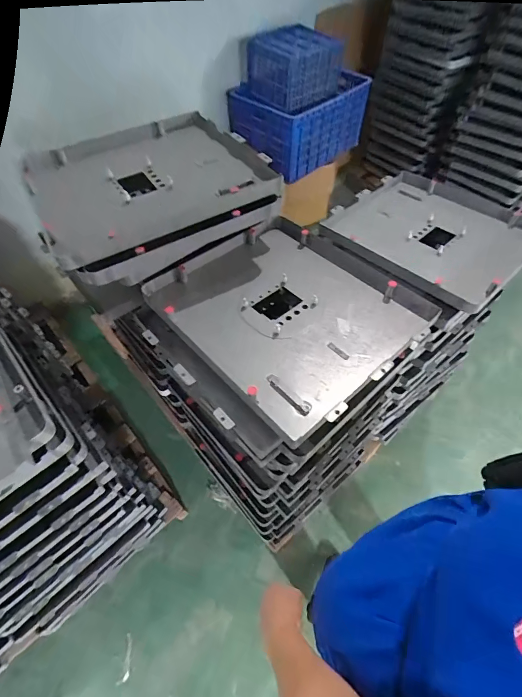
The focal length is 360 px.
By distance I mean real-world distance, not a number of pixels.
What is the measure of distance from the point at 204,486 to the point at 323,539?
434 mm

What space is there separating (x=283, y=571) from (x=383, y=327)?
0.887 meters

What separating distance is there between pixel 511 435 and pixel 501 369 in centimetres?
26.1

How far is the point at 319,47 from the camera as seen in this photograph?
1.428 meters

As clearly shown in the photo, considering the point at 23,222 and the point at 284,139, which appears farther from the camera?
the point at 284,139

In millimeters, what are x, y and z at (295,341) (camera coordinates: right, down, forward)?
(61, -13, 641)

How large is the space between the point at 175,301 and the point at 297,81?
1290 mm

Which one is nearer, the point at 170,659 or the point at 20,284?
the point at 170,659

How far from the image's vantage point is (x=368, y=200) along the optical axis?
1.005 m

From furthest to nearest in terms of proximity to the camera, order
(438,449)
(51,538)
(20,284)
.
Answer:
(20,284) > (438,449) > (51,538)

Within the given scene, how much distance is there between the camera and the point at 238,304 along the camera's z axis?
69.1 centimetres

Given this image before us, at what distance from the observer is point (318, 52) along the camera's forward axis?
56.41 inches

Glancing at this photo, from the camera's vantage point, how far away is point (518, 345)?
59.57 inches

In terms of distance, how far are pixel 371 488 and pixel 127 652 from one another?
0.869m

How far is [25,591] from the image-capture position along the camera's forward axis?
75.5 cm

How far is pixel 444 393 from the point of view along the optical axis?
1.444 m

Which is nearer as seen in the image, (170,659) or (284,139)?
(170,659)

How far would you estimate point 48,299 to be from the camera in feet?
5.152

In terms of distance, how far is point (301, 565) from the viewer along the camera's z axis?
1150mm

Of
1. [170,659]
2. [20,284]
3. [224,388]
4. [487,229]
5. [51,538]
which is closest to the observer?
[224,388]

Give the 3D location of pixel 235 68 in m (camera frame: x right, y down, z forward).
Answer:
(-0.115, -1.238, 1.610)

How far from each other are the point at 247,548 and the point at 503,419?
1112mm

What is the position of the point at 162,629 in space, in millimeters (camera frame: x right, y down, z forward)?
(-280, 802, 1041)
